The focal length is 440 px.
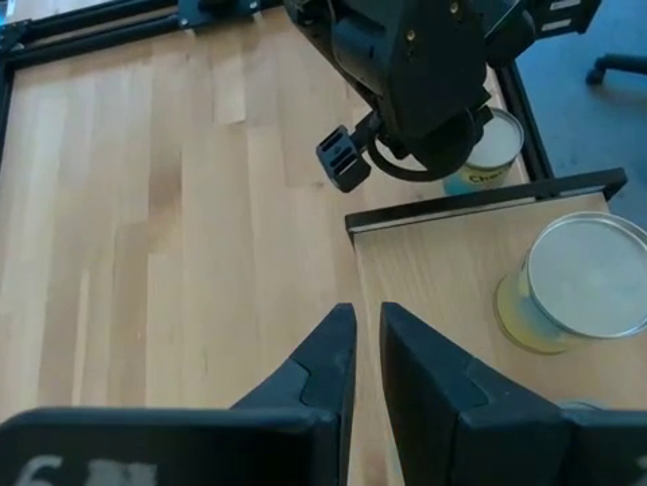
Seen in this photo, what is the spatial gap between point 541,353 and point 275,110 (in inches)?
17.74

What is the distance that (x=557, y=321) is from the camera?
0.746ft

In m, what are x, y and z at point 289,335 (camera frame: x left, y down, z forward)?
(0.039, 0.105, 0.494)

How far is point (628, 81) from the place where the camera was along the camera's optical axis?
1424 mm

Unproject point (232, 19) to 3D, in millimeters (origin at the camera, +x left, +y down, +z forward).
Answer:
(140, -342, 668)

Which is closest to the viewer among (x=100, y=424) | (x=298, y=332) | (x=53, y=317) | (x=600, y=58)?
(x=100, y=424)

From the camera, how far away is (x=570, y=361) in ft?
1.000

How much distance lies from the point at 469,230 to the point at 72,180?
55.1cm

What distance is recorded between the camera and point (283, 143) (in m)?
0.581

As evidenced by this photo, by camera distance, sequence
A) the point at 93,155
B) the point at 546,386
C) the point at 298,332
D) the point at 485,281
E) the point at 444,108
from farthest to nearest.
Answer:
1. the point at 93,155
2. the point at 298,332
3. the point at 485,281
4. the point at 546,386
5. the point at 444,108

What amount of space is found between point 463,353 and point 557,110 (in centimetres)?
161.2

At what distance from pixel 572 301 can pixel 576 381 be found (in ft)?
0.351

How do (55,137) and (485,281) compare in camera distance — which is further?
(55,137)

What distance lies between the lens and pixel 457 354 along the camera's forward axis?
7.7 cm

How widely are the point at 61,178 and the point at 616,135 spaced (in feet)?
4.986

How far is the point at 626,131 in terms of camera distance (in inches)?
53.76

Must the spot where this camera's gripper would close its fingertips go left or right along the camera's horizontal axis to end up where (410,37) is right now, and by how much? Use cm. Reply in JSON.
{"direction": "right", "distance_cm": 3.2}

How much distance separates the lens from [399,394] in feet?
0.279

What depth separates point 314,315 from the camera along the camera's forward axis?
49.7 centimetres

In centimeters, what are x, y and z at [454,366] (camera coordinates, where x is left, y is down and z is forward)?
(-2.1, 2.0, 7.1)

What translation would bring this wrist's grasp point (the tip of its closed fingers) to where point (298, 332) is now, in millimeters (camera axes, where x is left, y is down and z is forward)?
(39, 81, 384)

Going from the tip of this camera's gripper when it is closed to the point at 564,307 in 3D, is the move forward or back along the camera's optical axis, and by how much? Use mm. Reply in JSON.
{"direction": "forward", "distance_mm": 118}

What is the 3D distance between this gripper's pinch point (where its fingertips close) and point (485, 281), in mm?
251

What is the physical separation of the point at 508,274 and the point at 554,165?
1.228m

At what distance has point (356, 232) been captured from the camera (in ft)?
1.167

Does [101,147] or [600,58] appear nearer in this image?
[101,147]
